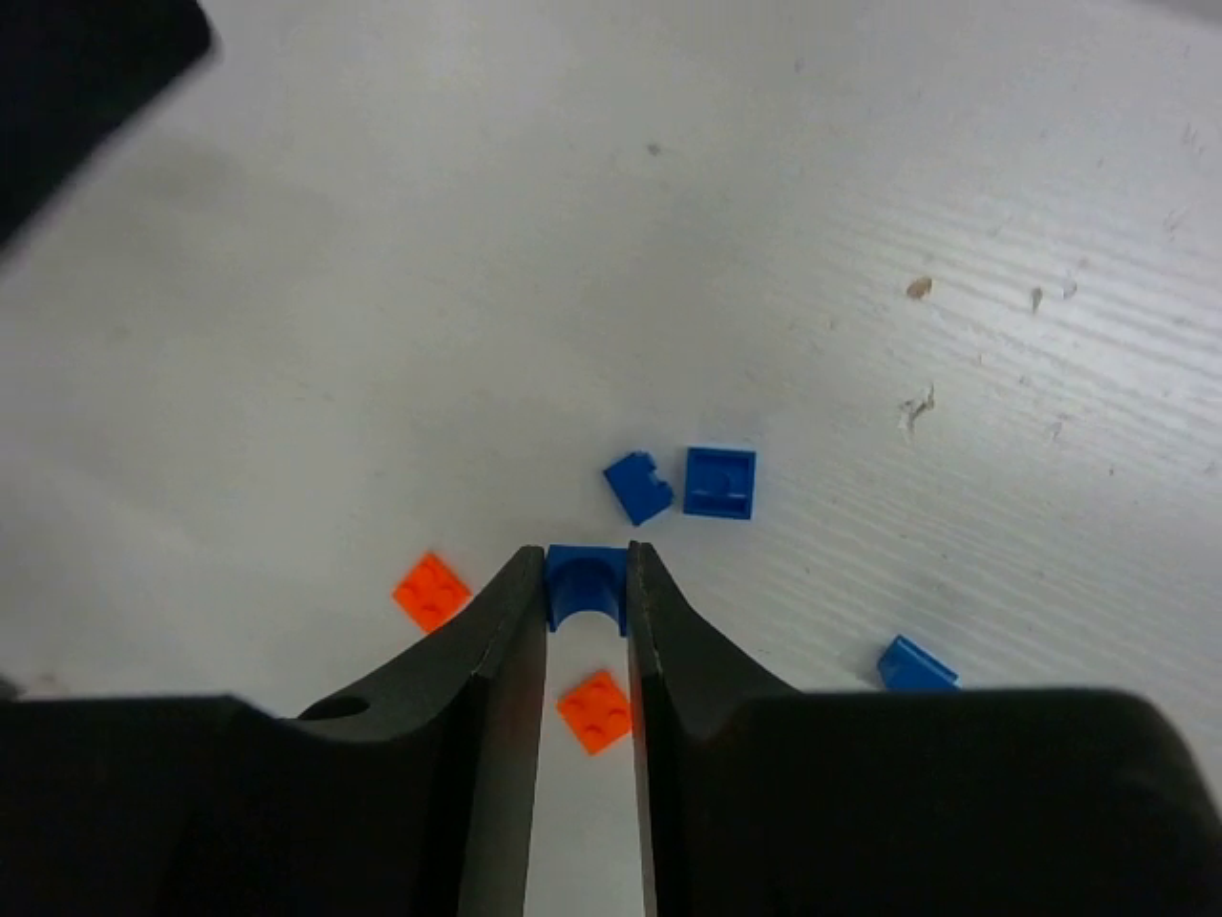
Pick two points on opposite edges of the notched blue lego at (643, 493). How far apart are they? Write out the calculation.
True size ≈ 1.6 cm
Edges: (622, 457), (656, 514)
Size in the image = sqrt((656 - 622)^2 + (514 - 457)^2) = 66 px
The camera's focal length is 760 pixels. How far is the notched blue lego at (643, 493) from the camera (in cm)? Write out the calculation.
Distance from the camera = focal length * true size / size in the image = 760 * 1.6 / 66 = 18.4 cm
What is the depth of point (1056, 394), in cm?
16.5
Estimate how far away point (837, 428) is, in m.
0.176
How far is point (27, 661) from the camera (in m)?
0.234
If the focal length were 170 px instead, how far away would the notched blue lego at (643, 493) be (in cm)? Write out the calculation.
Distance from the camera = focal length * true size / size in the image = 170 * 1.6 / 66 = 4.1 cm
